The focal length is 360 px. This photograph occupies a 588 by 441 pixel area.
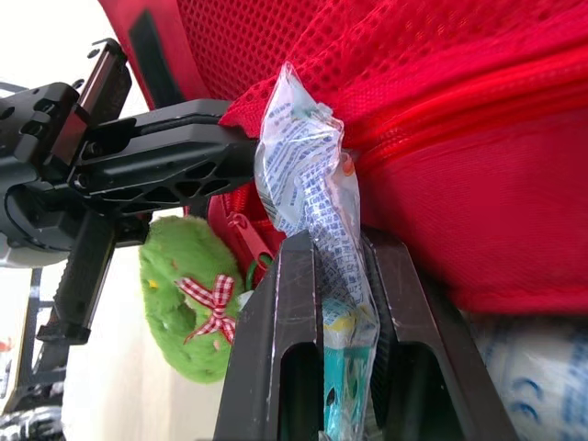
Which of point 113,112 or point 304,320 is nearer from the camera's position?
point 304,320

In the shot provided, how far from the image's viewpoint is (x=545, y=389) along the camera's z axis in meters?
0.06

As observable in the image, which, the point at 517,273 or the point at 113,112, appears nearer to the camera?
the point at 517,273

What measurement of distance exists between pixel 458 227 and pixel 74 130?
12.6cm

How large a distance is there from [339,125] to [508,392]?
0.209 feet

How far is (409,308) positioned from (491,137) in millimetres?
35

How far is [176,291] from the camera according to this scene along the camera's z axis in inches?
7.29

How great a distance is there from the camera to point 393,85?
0.259ft

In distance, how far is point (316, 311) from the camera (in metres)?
0.06

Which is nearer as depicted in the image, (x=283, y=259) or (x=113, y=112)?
(x=283, y=259)

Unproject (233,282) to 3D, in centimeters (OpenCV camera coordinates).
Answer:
(-2.9, 3.2, 18.0)

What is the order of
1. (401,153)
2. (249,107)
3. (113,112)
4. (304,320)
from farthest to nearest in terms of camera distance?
(113,112), (249,107), (401,153), (304,320)

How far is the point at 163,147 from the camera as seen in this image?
11.1 cm

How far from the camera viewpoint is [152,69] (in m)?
0.18

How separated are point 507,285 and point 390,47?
2.26 inches

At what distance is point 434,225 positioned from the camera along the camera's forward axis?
0.254 feet

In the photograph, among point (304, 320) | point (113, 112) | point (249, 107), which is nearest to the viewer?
point (304, 320)

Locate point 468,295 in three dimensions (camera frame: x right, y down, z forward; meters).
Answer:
(0.037, 0.016, 0.073)

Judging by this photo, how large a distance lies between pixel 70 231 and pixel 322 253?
0.10 metres

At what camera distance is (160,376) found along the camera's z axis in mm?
270

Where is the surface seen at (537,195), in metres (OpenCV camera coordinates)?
(0.044, -0.004, 0.063)

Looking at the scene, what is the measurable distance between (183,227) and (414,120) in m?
0.14

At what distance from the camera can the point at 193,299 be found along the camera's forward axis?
17.9 cm
